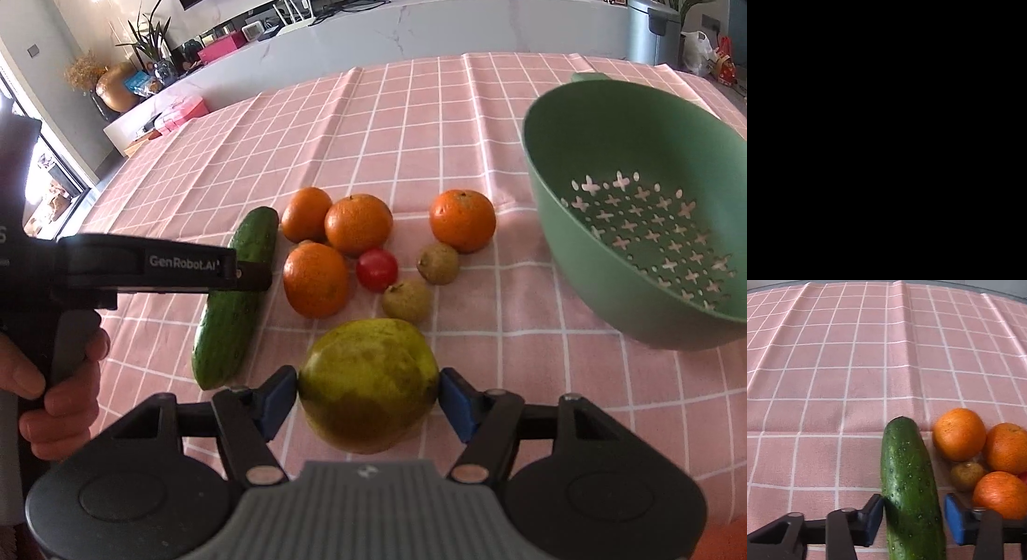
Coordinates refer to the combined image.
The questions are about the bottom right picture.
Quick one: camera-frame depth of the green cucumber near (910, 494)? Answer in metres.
0.136 metres

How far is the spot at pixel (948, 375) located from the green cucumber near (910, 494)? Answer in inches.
6.5 inches

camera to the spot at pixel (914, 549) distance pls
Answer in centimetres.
11.7 centimetres

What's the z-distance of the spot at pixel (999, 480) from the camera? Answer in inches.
5.9 inches

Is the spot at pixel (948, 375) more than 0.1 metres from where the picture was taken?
yes

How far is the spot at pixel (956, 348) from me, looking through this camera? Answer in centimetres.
29.4 centimetres

